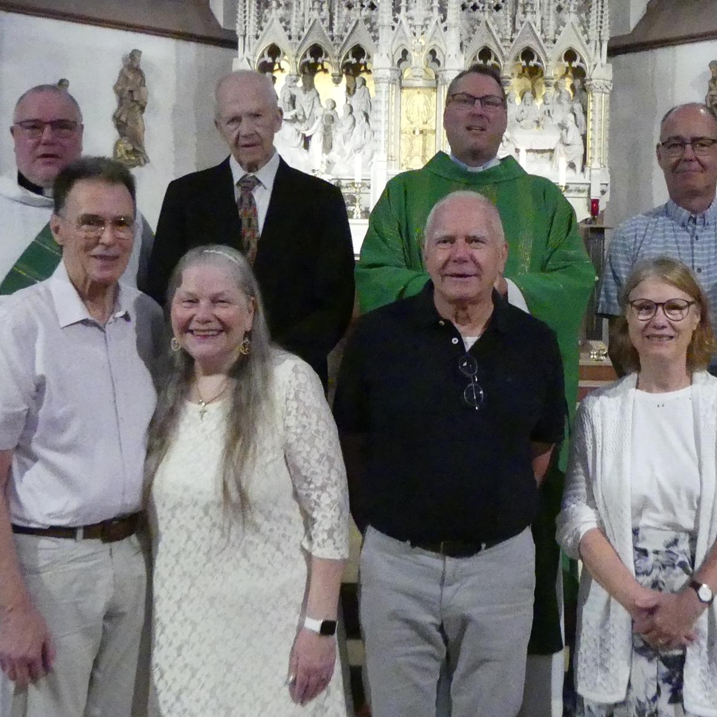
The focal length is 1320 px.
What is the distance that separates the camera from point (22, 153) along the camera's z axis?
9.41 ft

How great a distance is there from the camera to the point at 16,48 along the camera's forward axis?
40.7 ft

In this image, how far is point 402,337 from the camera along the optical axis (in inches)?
99.2

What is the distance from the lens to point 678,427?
2.48 metres

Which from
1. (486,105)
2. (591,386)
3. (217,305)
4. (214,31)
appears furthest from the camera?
(214,31)

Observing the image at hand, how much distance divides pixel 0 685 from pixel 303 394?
815 millimetres

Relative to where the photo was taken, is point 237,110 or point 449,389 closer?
point 449,389

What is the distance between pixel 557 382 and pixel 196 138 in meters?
11.4

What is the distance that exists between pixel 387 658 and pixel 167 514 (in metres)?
0.49

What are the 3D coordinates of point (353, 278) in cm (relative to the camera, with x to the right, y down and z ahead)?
(-1, -19, 317)

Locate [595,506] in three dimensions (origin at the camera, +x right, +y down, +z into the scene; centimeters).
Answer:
(46, 29, 256)

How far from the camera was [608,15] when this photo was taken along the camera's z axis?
1155cm

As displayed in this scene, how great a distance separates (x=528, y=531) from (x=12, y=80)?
10850 millimetres

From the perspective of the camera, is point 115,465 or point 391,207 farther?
point 391,207

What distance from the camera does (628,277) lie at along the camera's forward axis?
2.54 m

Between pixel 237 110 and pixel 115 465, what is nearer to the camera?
pixel 115 465

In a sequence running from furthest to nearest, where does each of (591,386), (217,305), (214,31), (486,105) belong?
(214,31) → (591,386) → (486,105) → (217,305)

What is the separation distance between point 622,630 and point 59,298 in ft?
3.97

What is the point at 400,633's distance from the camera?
8.22 feet

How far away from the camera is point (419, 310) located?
2.54 meters

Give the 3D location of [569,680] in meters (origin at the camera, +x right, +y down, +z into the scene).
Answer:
(0.49, 0.74, 3.06)

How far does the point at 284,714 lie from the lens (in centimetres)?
246

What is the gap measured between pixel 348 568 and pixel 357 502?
1593mm
